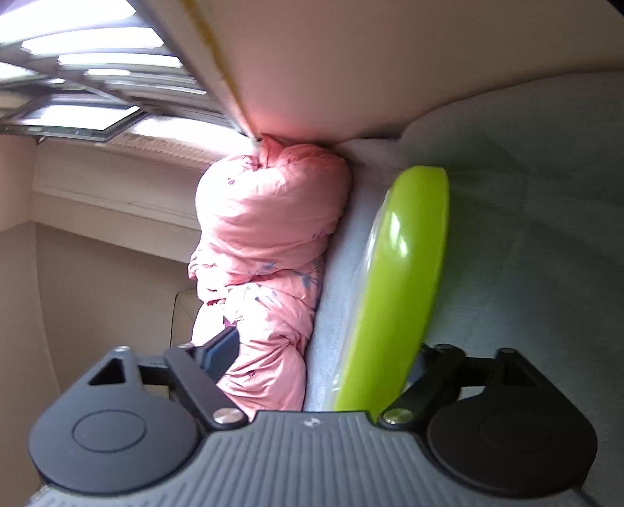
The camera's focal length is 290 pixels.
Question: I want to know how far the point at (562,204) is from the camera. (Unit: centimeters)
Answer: 16.8 cm

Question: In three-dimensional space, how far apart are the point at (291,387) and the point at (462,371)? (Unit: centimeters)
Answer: 78.6 cm

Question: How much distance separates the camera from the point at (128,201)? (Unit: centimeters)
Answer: 153.0 cm

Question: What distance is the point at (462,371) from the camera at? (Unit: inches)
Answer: 3.1 in

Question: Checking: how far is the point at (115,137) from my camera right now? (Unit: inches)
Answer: 41.3 in

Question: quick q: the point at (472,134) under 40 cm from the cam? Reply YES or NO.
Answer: YES

